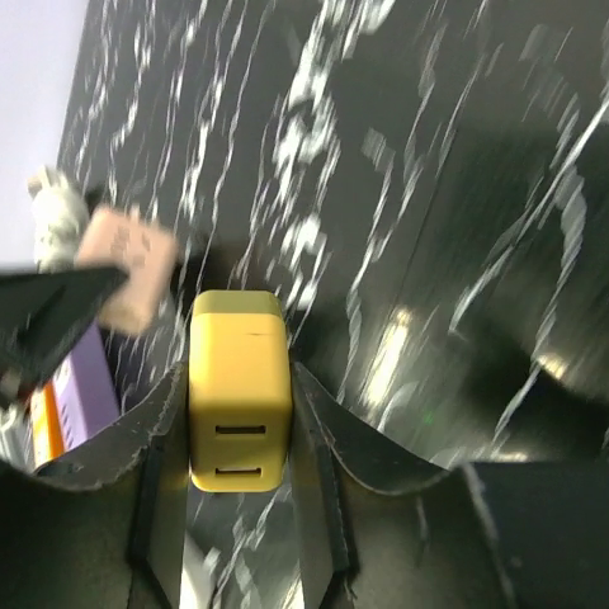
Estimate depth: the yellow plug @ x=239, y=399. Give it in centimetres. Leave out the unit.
11.9
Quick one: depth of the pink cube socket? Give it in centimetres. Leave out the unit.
30.5
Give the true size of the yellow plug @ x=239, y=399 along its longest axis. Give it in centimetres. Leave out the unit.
5.6
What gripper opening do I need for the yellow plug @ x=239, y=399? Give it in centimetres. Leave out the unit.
2.4
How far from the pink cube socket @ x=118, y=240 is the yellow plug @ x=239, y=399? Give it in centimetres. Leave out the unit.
21.1
